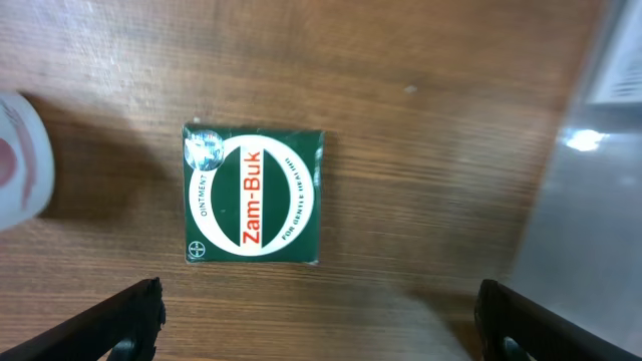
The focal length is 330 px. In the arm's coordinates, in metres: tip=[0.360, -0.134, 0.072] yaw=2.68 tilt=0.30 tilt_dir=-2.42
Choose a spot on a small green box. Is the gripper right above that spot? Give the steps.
Small green box: pixel (253, 197)
Going straight down, the gripper lands at: (305, 230)
Error right in the picture ≈ -0.023 m
Error up in the picture ≈ 0.017 m
Picture right, in the arm's axes = (cos(yaw), sin(yaw)) = (cos(2.68), sin(2.68)) = (-0.895, 0.445)
Picture up, in the arm's axes = (-sin(yaw), cos(yaw)) = (-0.445, -0.895)
Move = error right × picture right + error up × picture up = -0.023 × (-0.895, 0.445) + 0.017 × (-0.445, -0.895) = (0.013, -0.025) m
Goal = tip + move = (0.360, -0.134) + (0.013, -0.025) = (0.373, -0.159) m
Distance to move = √(0.013² + (-0.025)²) = 0.028 m
Lined up (within 0.02 m)? 0.028 ≥ 0.02, so no
